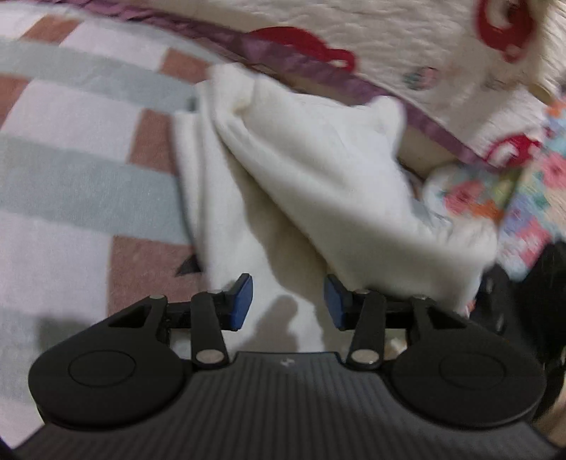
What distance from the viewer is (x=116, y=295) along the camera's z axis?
0.147 m

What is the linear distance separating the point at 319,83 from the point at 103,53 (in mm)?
363

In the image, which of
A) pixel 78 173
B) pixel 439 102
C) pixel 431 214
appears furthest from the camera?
pixel 431 214

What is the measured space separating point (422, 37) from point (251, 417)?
0.530 metres

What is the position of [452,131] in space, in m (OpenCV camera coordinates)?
(0.422, -0.220, 0.549)

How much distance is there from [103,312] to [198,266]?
0.280ft

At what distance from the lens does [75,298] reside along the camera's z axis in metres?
0.126

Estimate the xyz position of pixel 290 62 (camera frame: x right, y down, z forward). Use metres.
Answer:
(0.008, -0.261, 0.390)

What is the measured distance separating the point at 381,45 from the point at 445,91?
0.205m

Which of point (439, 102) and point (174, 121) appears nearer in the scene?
point (174, 121)

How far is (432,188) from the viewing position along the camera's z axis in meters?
0.728

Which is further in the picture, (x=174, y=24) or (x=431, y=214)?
(x=431, y=214)

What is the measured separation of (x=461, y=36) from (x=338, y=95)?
0.950 ft

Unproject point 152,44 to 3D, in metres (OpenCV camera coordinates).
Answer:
(-0.173, -0.225, 0.255)

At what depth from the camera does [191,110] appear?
260 mm

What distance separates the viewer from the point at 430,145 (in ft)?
2.017

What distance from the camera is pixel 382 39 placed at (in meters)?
0.351

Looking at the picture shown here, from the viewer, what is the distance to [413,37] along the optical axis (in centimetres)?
34.3

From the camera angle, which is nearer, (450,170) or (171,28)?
(171,28)

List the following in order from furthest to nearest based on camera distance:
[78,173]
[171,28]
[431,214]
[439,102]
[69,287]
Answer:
[431,214] > [439,102] > [171,28] > [78,173] > [69,287]

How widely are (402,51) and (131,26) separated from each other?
1.453ft

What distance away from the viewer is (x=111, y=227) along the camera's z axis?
16.3cm

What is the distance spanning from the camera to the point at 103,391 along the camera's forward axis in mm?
39
